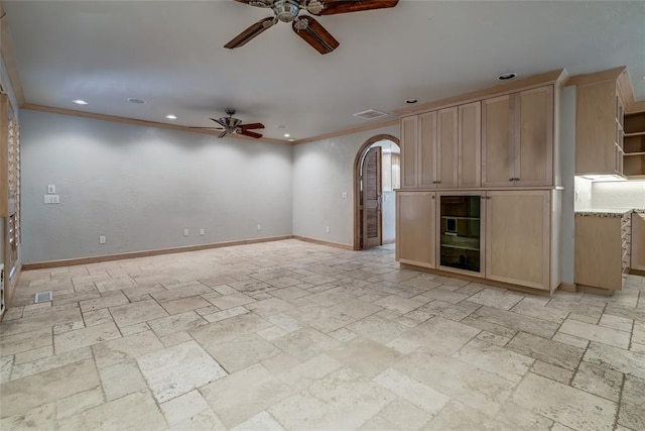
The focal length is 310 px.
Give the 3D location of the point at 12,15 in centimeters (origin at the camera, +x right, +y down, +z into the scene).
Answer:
(-233, -150, 234)

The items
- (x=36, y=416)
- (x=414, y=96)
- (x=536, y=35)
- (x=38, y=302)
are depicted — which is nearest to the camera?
(x=36, y=416)

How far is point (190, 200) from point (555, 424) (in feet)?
20.5

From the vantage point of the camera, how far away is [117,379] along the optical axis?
6.29 ft

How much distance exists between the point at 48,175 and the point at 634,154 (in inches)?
346

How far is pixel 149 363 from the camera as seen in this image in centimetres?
208

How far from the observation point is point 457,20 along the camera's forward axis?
2387 mm

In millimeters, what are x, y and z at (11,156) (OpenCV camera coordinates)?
(-3544, -666, 3545)

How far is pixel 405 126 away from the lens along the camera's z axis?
4699 millimetres

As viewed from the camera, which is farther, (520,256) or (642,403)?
(520,256)

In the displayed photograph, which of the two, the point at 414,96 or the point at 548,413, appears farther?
the point at 414,96

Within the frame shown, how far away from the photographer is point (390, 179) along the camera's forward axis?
779 centimetres

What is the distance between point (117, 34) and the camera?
8.55 feet

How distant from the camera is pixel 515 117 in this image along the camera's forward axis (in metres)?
3.59

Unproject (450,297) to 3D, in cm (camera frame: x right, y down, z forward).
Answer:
(142, 90, 343)

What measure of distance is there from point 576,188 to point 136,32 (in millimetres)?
4901

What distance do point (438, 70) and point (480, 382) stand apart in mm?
2915

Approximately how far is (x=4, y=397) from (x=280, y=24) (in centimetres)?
300

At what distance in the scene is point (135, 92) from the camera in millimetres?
4016

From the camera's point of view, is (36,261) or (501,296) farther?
(36,261)

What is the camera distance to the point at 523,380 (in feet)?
6.22

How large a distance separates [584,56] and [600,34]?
0.42 metres

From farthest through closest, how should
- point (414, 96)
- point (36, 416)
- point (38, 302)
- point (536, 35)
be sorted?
point (414, 96) → point (38, 302) → point (536, 35) → point (36, 416)
